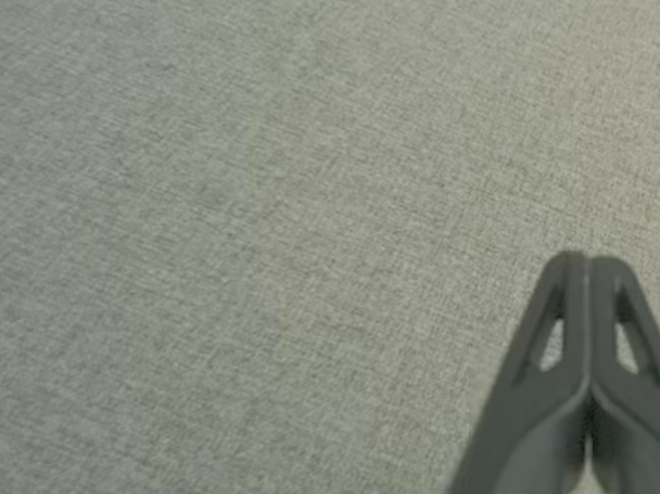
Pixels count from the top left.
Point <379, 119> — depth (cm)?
approximately 22.5 centimeters

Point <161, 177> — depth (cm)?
approximately 20.6 centimeters

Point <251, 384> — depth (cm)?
approximately 17.4 centimeters

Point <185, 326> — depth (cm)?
approximately 18.1 centimeters

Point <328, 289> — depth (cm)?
approximately 18.8 centimeters

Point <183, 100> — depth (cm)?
approximately 22.4 centimeters

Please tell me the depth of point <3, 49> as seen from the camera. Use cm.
approximately 23.2 centimeters

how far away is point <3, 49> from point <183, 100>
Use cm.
approximately 5.0 centimeters

